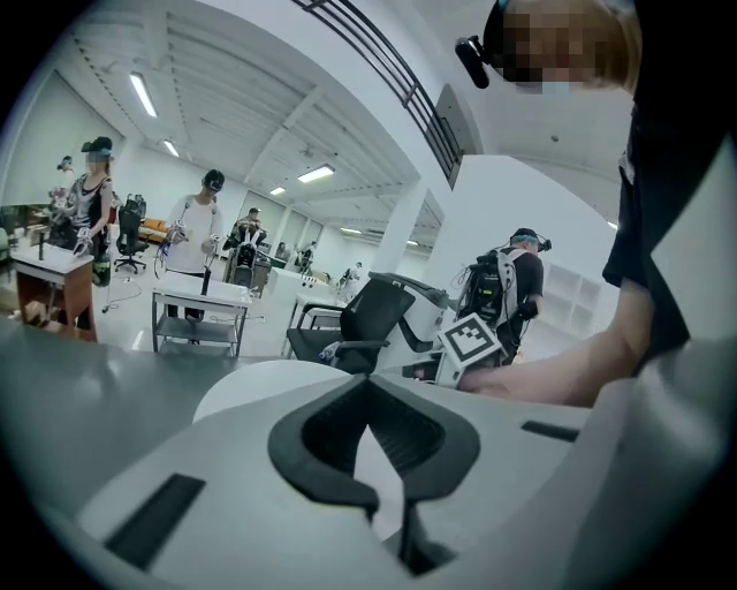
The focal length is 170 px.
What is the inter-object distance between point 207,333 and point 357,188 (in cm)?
362.6

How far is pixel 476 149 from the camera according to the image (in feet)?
10.75

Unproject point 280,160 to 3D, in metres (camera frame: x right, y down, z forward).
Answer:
(-1.839, -2.771, 2.916)

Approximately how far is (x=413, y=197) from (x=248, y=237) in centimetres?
256.2

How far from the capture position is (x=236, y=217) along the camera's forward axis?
4310 millimetres

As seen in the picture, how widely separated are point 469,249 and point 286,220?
5.07 m

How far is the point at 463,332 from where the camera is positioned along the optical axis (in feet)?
0.73

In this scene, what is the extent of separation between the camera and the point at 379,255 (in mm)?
2080

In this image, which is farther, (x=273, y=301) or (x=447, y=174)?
(x=273, y=301)

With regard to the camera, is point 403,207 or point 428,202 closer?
point 403,207

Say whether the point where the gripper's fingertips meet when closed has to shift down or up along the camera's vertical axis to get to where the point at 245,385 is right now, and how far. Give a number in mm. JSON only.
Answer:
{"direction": "down", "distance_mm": 167}

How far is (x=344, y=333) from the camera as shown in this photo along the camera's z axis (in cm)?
134.1

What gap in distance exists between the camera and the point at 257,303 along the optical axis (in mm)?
3020

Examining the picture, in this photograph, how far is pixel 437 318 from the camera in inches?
50.81

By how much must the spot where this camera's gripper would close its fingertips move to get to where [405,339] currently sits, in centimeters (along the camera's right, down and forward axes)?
(27.5, 29.9, 113.2)

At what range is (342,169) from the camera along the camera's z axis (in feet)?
9.19

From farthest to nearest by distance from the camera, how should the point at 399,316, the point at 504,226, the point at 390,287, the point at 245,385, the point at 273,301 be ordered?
the point at 273,301 > the point at 504,226 > the point at 390,287 > the point at 399,316 > the point at 245,385

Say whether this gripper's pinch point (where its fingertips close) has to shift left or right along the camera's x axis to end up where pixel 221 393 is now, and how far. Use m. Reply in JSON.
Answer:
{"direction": "left", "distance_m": 0.319}

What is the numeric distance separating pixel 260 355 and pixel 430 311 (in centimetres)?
185.9

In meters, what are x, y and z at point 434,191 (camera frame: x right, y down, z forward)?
(0.961, -1.435, 2.195)

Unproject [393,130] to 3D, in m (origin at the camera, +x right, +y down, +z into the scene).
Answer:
(0.259, -1.628, 1.367)

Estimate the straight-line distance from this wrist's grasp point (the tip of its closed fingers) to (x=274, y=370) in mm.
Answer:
447

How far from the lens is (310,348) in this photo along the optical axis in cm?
100.5

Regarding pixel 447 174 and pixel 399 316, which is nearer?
pixel 399 316

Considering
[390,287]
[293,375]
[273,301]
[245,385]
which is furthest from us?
[273,301]

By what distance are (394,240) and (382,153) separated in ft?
4.21

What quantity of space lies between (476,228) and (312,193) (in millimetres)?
4290
